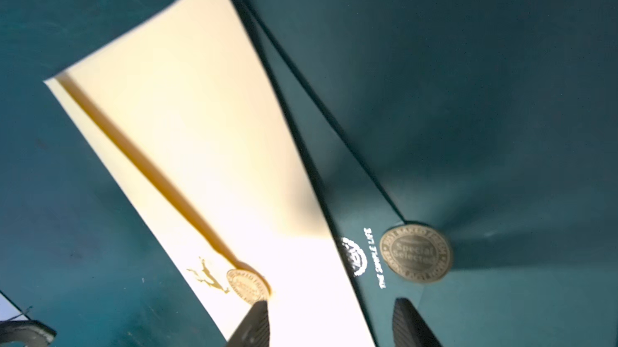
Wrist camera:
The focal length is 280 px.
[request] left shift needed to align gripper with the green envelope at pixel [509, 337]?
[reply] No.
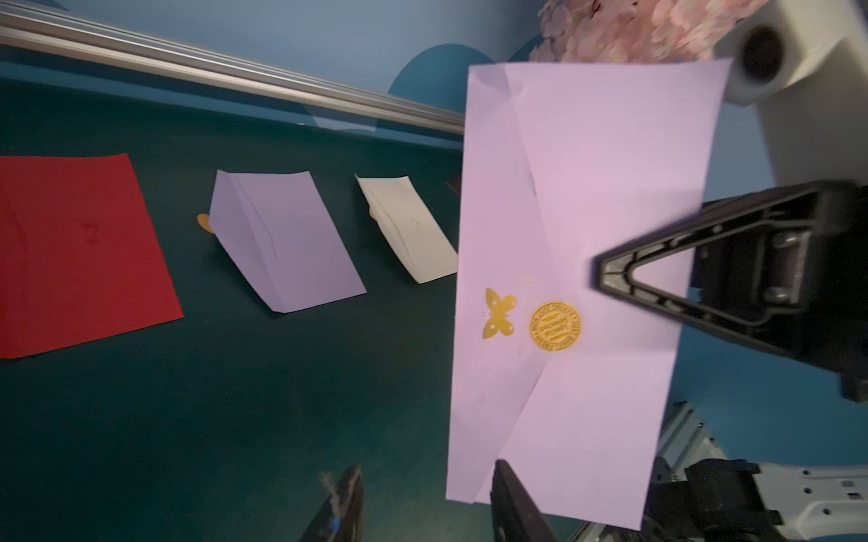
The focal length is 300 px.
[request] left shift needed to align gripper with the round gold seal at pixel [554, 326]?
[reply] No.
